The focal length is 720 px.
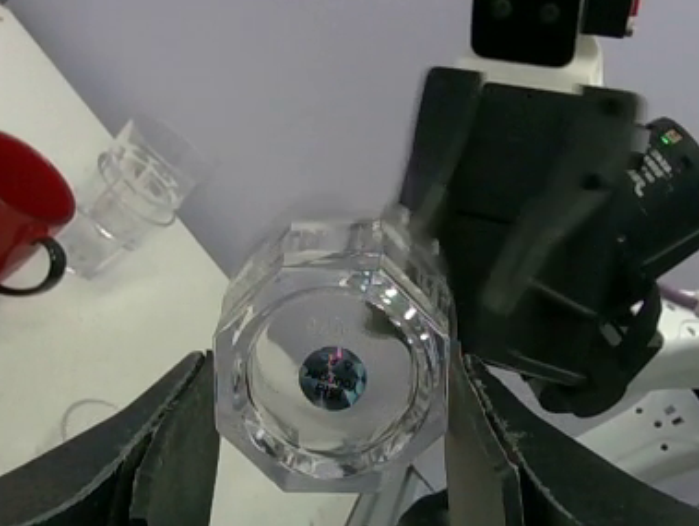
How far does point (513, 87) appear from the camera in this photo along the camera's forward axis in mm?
245

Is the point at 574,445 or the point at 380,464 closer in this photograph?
the point at 574,445

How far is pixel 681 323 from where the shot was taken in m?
0.416

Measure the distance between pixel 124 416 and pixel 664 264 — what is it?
0.301 metres

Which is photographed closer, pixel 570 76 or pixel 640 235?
pixel 570 76

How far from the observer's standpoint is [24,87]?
78.2 cm

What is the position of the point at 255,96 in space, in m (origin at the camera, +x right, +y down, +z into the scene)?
(-0.112, -0.198, 0.867)

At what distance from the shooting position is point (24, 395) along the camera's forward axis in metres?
0.496

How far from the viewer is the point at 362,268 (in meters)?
0.133

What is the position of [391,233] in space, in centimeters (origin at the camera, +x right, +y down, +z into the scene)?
(0.9, -0.6, 15.6)

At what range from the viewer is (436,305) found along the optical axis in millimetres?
141

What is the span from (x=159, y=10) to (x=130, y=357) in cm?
47.2

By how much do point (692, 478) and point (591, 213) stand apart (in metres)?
0.661

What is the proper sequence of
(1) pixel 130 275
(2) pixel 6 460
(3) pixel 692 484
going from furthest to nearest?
(3) pixel 692 484 > (1) pixel 130 275 > (2) pixel 6 460

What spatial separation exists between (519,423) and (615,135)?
0.159 meters

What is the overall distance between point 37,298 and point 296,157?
378 millimetres

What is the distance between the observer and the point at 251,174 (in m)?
0.881

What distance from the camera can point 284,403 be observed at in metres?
0.134

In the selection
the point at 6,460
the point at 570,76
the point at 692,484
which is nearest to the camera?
the point at 570,76

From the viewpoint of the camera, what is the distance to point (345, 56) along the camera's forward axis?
835mm

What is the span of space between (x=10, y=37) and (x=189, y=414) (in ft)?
2.787

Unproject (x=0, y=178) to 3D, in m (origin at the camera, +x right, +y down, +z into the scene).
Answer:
(-0.257, -0.063, 0.537)
